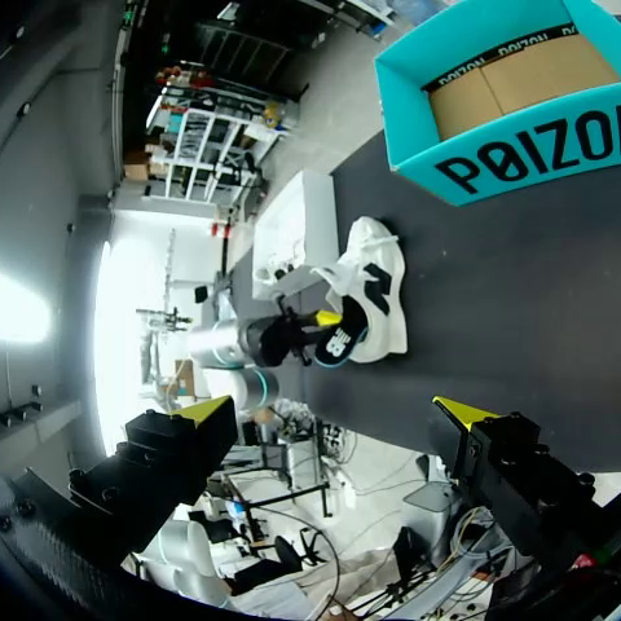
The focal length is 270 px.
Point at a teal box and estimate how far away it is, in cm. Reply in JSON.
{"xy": [506, 149], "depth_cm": 23.3}
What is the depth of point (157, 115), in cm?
292.9
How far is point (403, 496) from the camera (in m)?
1.330
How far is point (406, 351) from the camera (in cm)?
48.9
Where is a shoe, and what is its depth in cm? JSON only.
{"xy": [368, 272], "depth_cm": 47.5}
